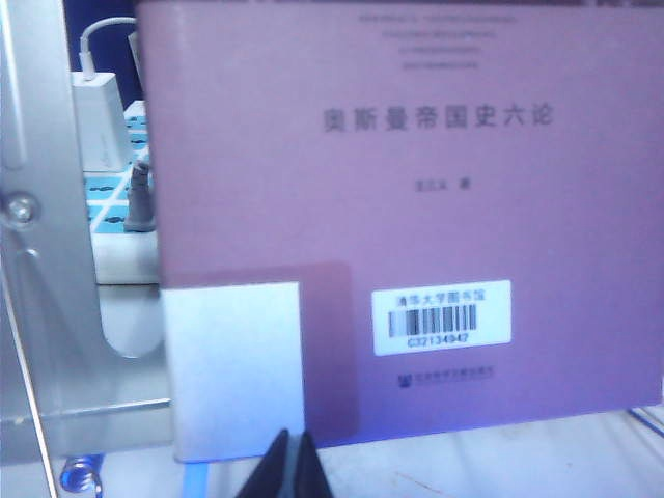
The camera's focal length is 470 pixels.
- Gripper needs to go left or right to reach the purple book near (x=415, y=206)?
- Right.
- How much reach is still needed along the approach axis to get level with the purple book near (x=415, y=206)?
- ~3.6 centimetres.
